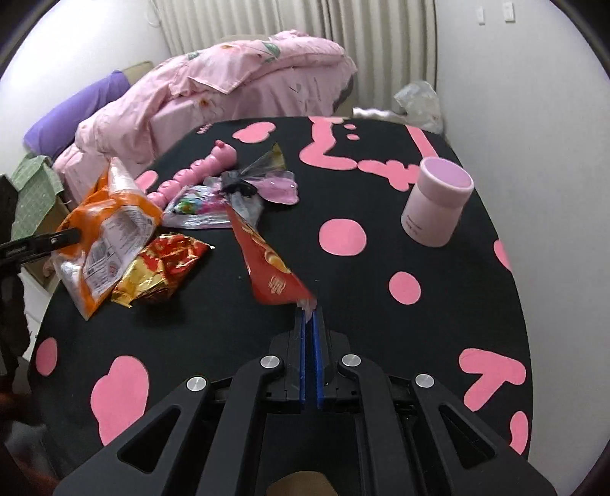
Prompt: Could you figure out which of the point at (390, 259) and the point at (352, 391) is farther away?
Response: Ranking the point at (390, 259) and the point at (352, 391) by depth, the farther comes out as the point at (390, 259).

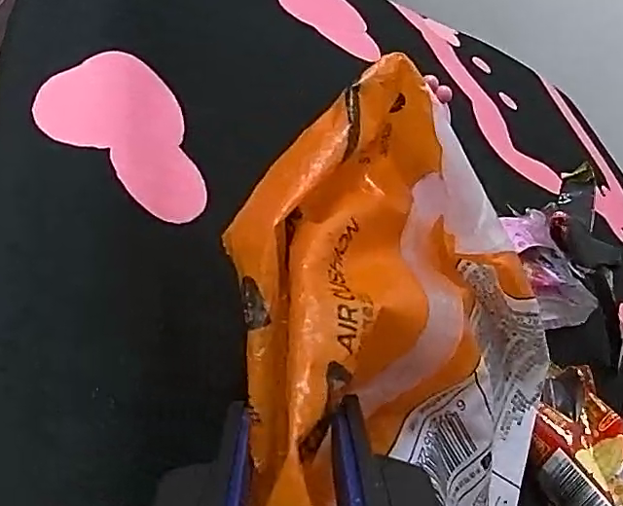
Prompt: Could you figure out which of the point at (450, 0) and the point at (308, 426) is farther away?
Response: Ranking the point at (450, 0) and the point at (308, 426) by depth, the farther comes out as the point at (450, 0).

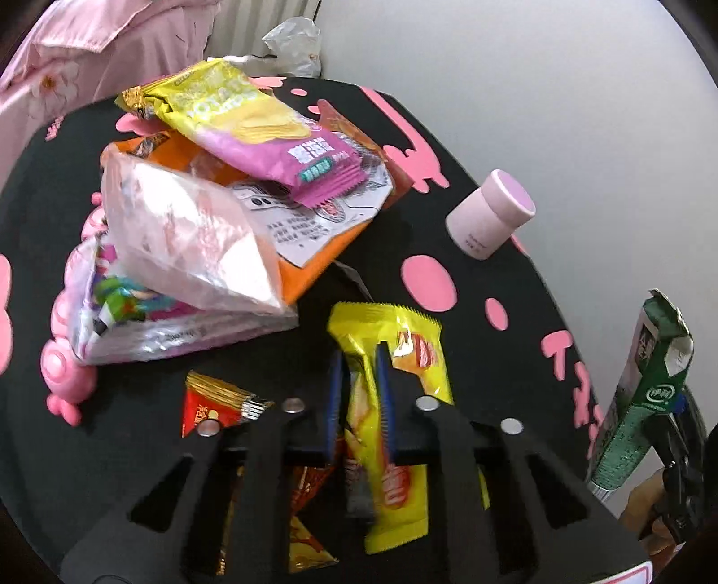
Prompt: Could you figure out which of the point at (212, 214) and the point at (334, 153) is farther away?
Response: Ranking the point at (212, 214) and the point at (334, 153) by depth, the farther comes out as the point at (334, 153).

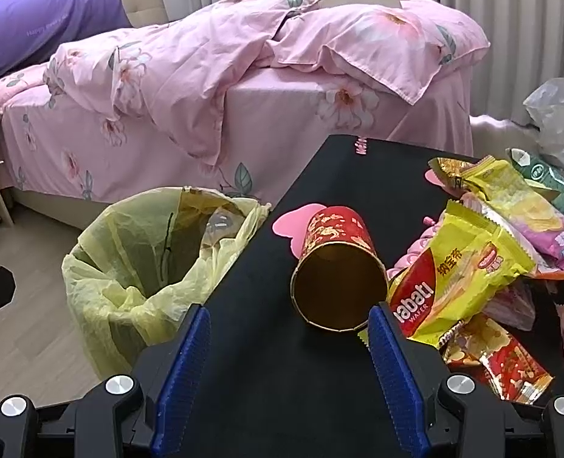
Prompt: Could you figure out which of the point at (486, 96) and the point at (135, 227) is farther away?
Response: Ranking the point at (486, 96) and the point at (135, 227) by depth, the farther comes out as the point at (486, 96).

